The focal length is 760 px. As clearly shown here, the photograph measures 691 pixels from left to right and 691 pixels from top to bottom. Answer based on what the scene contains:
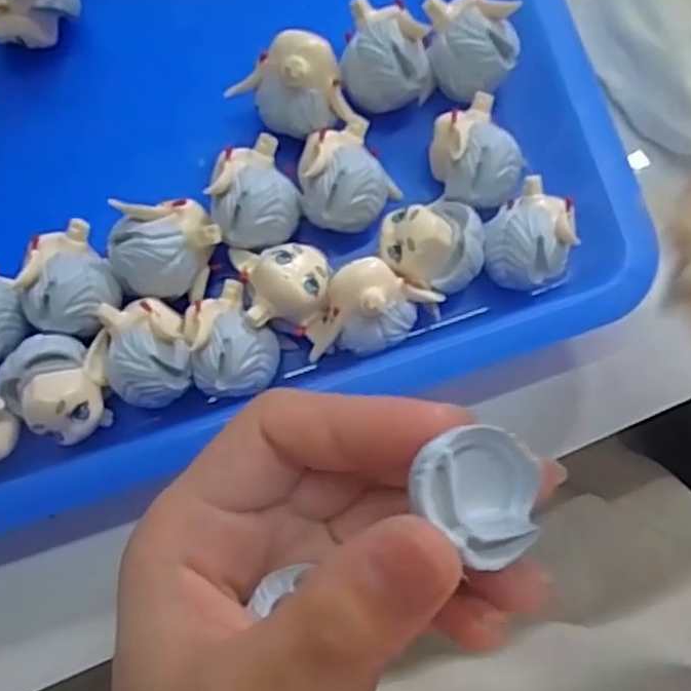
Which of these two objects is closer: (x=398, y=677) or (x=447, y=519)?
(x=447, y=519)

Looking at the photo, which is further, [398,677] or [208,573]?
[398,677]

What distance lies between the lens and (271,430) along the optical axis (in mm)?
151

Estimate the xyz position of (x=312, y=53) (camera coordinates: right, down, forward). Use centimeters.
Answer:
(-0.9, -7.7, 20.7)

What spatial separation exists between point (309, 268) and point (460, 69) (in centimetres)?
7.3

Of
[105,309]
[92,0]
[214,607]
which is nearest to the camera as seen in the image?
[214,607]

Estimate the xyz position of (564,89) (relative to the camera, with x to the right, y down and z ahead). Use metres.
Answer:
(0.060, -0.070, 0.212)

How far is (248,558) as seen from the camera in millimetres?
158

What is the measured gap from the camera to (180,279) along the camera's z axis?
206 mm

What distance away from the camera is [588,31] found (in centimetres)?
23.7

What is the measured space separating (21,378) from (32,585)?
0.063m

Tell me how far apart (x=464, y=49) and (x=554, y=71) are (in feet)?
0.084

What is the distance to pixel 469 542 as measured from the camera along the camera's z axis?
125 mm

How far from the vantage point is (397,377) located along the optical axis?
0.649 ft

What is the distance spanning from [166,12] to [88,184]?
5.8cm

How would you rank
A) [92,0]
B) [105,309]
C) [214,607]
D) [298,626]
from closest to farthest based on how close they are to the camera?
[298,626]
[214,607]
[105,309]
[92,0]

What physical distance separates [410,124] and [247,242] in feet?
0.210

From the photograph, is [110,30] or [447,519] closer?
[447,519]

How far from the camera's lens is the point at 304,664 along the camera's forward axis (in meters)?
0.123

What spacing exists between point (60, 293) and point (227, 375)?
0.048 m

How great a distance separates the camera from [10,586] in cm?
21.1

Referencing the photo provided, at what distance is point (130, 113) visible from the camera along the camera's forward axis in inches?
9.62

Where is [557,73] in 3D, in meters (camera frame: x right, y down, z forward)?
(0.058, -0.074, 0.213)
